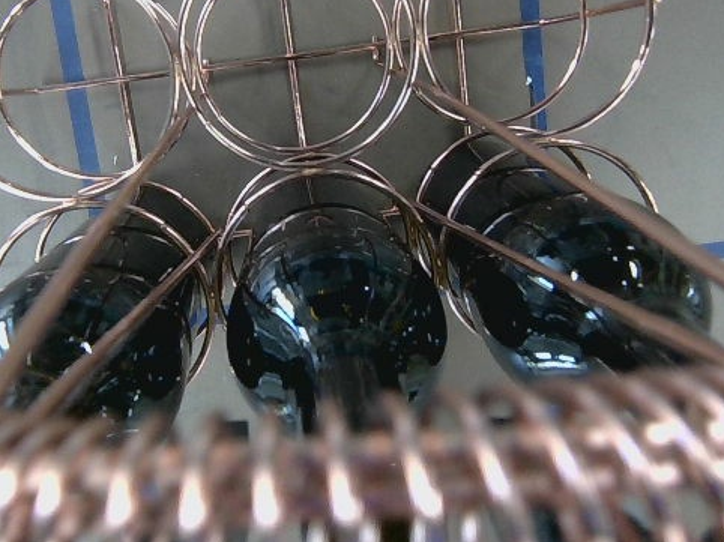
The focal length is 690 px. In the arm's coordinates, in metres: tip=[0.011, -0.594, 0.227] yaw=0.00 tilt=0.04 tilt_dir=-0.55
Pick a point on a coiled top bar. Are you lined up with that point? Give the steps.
Coiled top bar: at (326, 478)
Where the gripper would land: (324, 263)
Error right in the picture: about -0.011 m
Error up in the picture: about 0.015 m (measured in the arm's xy plane; from this camera angle, the point appears below the landing spot)
Picture right, in the arm's axes = (cos(yaw), sin(yaw)) = (cos(0.00), sin(0.00)) = (1.000, 0.000)
Picture up, in the arm's axes = (-sin(yaw), cos(yaw)) = (0.000, 1.000)
Move = error right * picture right + error up * picture up = -0.011 * (1.000, 0.000) + 0.015 * (0.000, 1.000) = (-0.011, 0.015) m
New position = tip + move = (0.011, -0.594) + (-0.011, 0.015) = (0.000, -0.579) m
Length of the move = sqrt((-0.011)^2 + 0.015^2) = 0.019 m
Lined up (within 0.02 m)? 0.019 < 0.02, so yes
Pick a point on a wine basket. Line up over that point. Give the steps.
Wine basket: at (286, 47)
Where the gripper would land: (324, 263)
Error right in the picture: about -0.019 m
Error up in the picture: about 0.115 m
Picture right, in the arm's axes = (cos(yaw), sin(yaw)) = (cos(0.00), sin(0.00)) = (1.000, 0.000)
Picture up, in the arm's axes = (-sin(yaw), cos(yaw)) = (0.000, 1.000)
Move = error right * picture right + error up * picture up = -0.019 * (1.000, 0.000) + 0.115 * (0.000, 1.000) = (-0.019, 0.115) m
New position = tip + move = (0.011, -0.594) + (-0.019, 0.115) = (-0.008, -0.479) m
Length of the move = sqrt((-0.019)^2 + 0.115^2) = 0.117 m
Lined up to begin with (within 0.02 m)? 0.117 >= 0.02, so no
